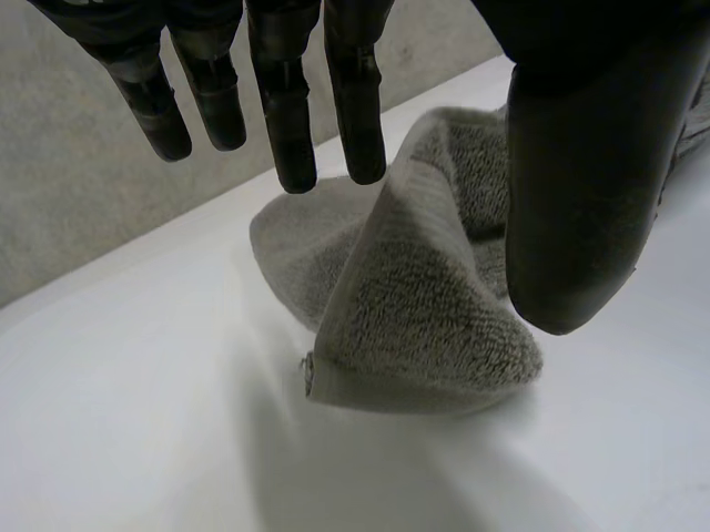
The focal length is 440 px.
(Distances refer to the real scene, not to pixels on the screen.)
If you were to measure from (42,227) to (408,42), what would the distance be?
63.8 cm

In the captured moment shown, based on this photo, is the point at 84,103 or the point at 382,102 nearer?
the point at 84,103

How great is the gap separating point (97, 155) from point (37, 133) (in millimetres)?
72

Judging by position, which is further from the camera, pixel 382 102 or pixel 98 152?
pixel 382 102

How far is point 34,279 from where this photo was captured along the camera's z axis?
63.1 centimetres

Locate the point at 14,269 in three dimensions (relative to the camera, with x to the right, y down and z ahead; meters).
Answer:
(-0.488, 0.000, 0.617)

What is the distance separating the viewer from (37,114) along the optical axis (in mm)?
567

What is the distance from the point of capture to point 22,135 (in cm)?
56.9

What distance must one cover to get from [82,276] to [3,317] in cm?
11.7

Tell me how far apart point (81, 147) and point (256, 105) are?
253mm

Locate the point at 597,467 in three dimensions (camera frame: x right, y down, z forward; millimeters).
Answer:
(122, 100, 218)

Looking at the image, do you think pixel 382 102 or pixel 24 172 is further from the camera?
pixel 382 102

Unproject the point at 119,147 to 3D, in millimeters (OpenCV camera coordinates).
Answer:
(-338, -174, 618)

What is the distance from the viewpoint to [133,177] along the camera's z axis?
0.638 metres

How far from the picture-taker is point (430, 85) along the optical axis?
2.548ft

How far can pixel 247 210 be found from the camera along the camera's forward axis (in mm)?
602

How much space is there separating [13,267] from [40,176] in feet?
0.455

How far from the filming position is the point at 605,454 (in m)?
0.221

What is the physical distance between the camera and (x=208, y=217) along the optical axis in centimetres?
62.3

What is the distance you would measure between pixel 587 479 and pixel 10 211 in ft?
2.371

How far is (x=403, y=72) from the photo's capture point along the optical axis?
0.749m
